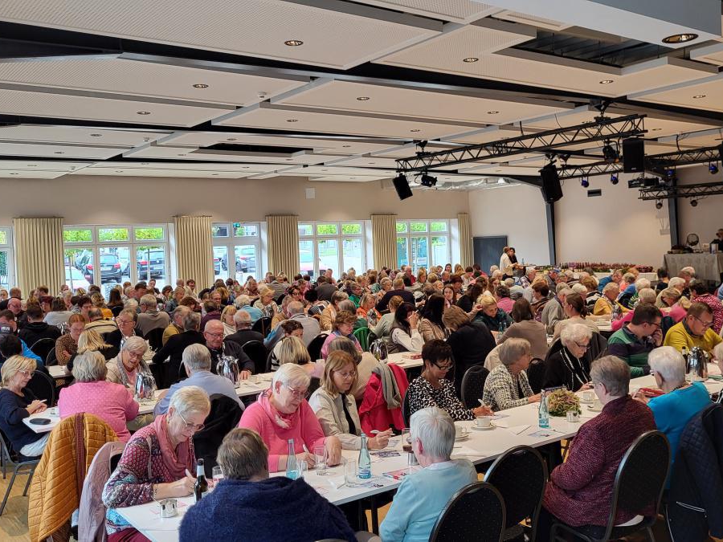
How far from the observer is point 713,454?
353cm

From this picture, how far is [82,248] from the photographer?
17474 mm

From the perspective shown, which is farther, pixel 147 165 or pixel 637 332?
pixel 147 165

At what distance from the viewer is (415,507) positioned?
2.87 meters

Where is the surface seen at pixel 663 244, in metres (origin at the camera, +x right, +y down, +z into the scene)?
(8.09, -0.71, 19.41)

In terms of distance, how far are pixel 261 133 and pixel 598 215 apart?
1298 centimetres

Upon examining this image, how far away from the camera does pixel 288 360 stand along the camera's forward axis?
16.6 feet

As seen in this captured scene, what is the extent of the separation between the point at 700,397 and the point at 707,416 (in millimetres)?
274

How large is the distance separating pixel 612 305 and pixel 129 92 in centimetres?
657

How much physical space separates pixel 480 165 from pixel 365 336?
9.21 metres

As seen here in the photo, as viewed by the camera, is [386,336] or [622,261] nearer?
[386,336]

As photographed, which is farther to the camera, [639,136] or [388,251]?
[388,251]

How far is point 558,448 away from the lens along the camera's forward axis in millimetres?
4784

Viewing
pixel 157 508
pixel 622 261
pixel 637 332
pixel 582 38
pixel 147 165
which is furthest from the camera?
pixel 622 261

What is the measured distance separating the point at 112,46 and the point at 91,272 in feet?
41.2

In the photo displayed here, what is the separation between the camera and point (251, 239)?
1984cm

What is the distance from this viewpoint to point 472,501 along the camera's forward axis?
9.27ft

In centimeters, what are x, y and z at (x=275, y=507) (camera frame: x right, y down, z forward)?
(-29, 81, 255)

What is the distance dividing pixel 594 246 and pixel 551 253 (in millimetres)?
1349

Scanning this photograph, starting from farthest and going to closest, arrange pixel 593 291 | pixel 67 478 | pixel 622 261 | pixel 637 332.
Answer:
pixel 622 261 > pixel 593 291 > pixel 637 332 > pixel 67 478

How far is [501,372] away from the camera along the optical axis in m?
5.03

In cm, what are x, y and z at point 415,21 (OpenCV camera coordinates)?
(39, -181, 534)

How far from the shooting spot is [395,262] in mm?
21883
